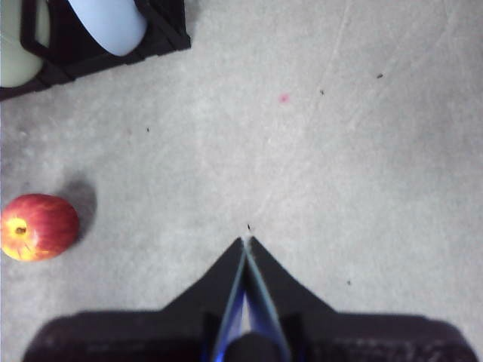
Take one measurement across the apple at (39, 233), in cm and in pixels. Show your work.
Actual span: about 6.9 cm
Edges: (39, 194), (39, 260)
Span in the image = 260 - 194 = 66 px
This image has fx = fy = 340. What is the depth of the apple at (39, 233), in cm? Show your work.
Distance = focal length * actual span / span in the image = 340 * 6.9 / 66 = 35.5 cm
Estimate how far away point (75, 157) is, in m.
0.42
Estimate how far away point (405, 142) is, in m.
0.30
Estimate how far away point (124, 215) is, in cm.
38.1
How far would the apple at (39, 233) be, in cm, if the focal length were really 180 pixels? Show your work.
Distance = focal length * actual span / span in the image = 180 * 6.9 / 66 = 18.8 cm
